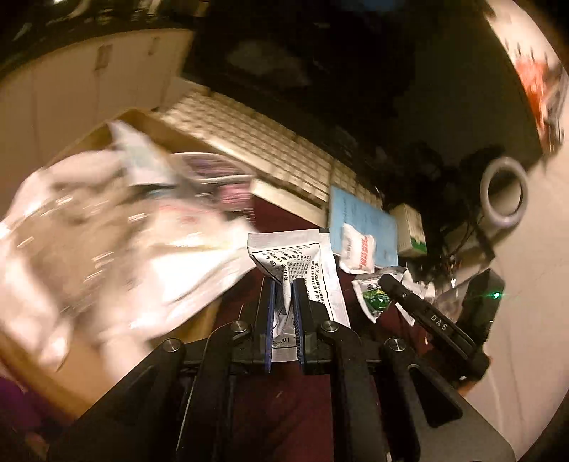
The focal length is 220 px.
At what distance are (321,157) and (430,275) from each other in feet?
1.112

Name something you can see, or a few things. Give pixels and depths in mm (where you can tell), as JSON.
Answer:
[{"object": "tape roll", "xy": [503, 199]}, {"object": "cardboard box", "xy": [149, 124], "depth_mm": 220}]

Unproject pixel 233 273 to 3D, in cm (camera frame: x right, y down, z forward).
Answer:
(-3.7, 3.0, 16.1)

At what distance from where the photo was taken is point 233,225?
0.190m

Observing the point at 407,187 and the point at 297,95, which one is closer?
the point at 297,95

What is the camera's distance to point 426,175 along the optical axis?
38.3 cm

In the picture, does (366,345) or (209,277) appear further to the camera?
(209,277)

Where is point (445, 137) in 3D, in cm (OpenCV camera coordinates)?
(31.7, -18.5, 30.9)

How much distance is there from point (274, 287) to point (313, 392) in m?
0.152

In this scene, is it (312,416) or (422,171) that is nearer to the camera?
(312,416)

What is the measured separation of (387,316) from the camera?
0.994ft

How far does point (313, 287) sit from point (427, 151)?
401 mm

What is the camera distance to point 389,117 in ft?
1.017

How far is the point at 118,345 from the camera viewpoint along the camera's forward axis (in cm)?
9.0

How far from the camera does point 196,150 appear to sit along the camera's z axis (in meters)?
0.244

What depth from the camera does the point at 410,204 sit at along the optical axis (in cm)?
42.8

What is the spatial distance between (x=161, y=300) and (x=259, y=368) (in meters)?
0.102

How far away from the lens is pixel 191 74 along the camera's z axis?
281 mm
